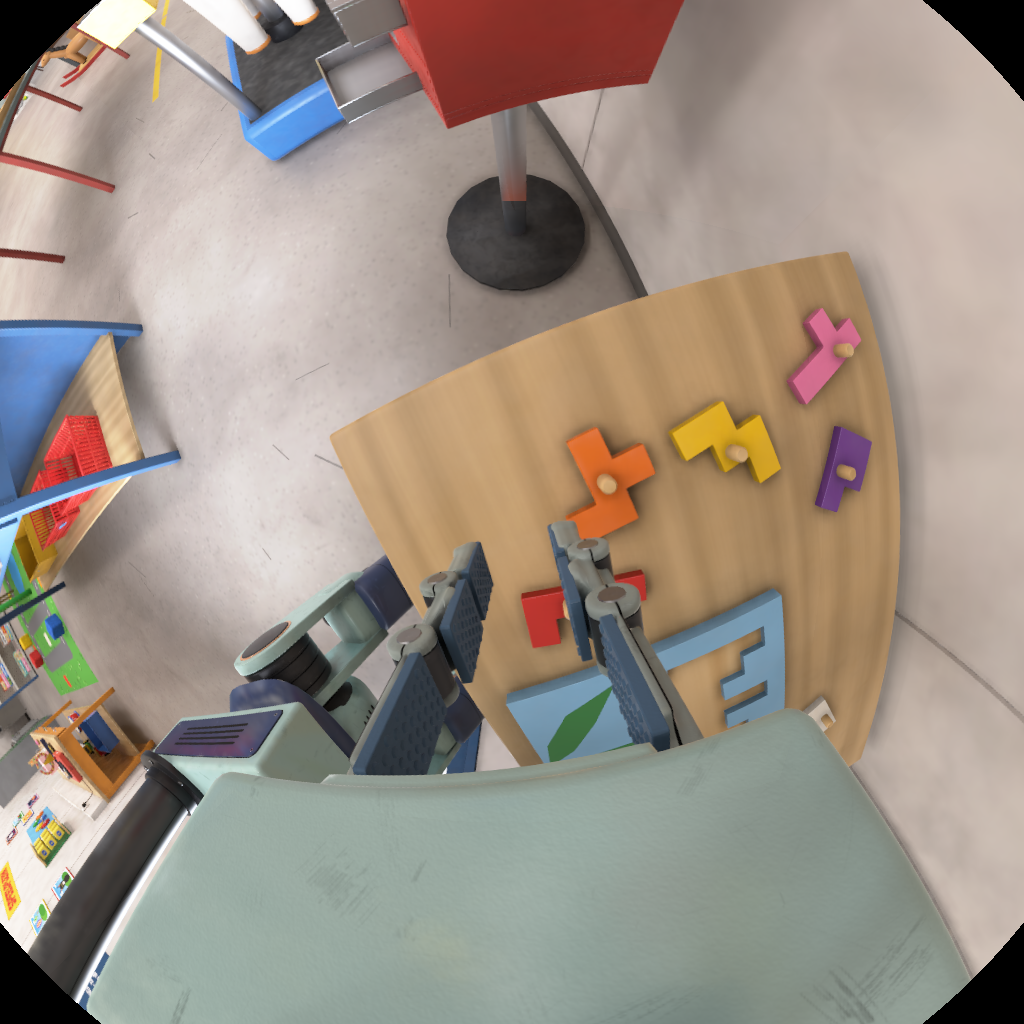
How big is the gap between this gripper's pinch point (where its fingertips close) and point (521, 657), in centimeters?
23.4

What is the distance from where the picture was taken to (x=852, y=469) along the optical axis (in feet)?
0.905

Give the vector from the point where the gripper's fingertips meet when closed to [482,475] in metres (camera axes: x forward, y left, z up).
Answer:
(0.154, 0.027, 0.057)

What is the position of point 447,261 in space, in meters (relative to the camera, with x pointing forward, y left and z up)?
(0.979, 0.187, 0.726)

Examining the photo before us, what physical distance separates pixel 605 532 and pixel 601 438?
0.254ft

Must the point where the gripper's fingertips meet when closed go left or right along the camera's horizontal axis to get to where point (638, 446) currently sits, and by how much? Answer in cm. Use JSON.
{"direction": "right", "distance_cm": 9.7}

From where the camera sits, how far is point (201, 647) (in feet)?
4.669

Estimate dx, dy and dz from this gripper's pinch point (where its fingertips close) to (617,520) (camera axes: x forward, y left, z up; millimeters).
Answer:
(149, -83, 20)

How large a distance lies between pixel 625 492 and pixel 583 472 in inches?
1.52

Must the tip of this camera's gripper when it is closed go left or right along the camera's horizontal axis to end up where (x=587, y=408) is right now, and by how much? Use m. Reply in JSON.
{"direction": "right", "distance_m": 0.057}

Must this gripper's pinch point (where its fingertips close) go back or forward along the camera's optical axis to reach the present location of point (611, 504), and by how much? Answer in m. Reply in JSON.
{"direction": "forward", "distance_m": 0.145}

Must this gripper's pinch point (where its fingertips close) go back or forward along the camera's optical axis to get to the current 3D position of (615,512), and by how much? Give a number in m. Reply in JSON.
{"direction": "forward", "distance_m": 0.147}

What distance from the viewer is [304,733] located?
24.9 cm

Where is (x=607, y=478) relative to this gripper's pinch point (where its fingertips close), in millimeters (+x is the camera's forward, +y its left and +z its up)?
(122, -68, 52)

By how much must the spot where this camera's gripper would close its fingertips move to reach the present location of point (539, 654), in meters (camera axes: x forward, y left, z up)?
(0.202, -0.024, -0.113)

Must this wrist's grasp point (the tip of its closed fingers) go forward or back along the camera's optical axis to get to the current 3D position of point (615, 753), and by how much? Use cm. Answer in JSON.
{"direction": "back", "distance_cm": 12.2}

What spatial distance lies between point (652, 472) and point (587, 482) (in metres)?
0.054

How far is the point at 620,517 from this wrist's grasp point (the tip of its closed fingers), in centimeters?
17.2

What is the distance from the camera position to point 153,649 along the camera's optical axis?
1.472 m

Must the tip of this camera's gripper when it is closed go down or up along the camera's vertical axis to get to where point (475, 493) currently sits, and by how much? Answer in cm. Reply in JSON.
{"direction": "up", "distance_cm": 4.2}
